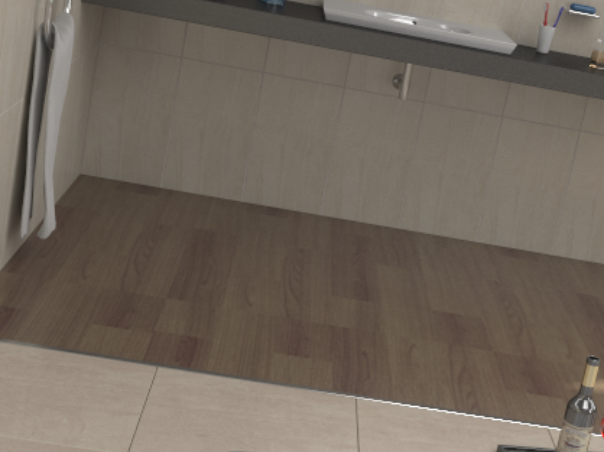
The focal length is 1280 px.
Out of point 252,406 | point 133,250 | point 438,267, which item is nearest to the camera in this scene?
point 252,406

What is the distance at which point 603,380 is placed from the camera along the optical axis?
3668 millimetres

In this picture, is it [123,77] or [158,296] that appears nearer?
[158,296]

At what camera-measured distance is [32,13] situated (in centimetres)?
349

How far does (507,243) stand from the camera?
4909mm

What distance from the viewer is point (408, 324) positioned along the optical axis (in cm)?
386

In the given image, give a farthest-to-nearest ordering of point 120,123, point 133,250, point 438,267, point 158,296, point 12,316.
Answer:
1. point 120,123
2. point 438,267
3. point 133,250
4. point 158,296
5. point 12,316

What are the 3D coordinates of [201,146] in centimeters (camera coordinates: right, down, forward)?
(-37, -30, 483)

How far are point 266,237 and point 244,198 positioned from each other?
43 centimetres

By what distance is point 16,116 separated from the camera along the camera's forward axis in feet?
11.6

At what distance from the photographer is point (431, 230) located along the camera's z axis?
4897mm

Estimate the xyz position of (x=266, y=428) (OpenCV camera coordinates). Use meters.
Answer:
(-0.08, 0.47, 3.00)

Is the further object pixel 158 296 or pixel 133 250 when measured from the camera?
pixel 133 250

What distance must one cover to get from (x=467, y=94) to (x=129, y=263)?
151 centimetres

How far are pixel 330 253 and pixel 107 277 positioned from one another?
2.99 ft

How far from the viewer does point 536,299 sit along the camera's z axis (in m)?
4.32

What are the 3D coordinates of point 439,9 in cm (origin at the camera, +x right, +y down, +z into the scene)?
(51, -80, 467)

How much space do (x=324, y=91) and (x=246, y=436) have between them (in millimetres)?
2080

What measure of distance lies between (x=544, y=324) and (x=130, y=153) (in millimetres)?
1708

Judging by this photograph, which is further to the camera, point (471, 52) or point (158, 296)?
point (471, 52)

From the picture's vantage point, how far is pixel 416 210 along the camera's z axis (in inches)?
192

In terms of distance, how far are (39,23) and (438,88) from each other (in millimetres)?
1677

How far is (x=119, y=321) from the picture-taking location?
3.49 metres
